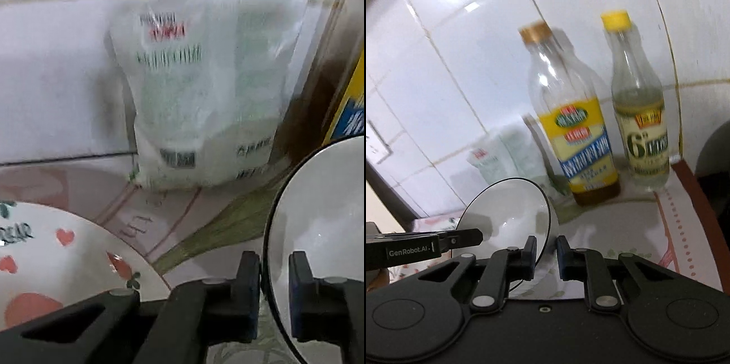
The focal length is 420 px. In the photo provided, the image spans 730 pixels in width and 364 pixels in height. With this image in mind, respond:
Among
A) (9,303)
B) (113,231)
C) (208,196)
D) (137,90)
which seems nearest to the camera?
(9,303)

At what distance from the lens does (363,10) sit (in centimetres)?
22.6

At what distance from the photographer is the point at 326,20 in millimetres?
268

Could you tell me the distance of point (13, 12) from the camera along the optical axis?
22.9 centimetres

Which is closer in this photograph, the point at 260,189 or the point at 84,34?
the point at 84,34

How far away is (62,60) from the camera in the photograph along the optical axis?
26.4cm

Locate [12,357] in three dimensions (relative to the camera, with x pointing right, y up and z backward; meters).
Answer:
(-0.033, -0.033, -0.071)

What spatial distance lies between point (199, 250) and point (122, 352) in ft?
0.645

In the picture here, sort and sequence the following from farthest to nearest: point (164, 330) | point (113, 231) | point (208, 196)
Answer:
point (208, 196), point (113, 231), point (164, 330)

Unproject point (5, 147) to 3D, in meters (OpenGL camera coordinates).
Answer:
(-0.138, 0.025, -0.308)

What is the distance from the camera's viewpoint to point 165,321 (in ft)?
0.279

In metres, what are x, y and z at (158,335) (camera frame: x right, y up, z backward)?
(-0.006, -0.030, -0.080)

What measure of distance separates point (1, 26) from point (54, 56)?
42mm

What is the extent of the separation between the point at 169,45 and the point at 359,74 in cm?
11.8

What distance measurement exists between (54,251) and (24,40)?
130 millimetres

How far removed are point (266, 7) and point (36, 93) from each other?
0.164 m

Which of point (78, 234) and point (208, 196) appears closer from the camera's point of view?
point (78, 234)

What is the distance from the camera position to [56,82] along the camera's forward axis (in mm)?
275

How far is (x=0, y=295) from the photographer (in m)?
0.223

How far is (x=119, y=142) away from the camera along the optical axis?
0.329 meters

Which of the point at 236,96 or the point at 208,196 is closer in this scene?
the point at 236,96

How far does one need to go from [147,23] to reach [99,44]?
5.1cm

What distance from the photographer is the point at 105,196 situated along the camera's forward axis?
0.303 meters
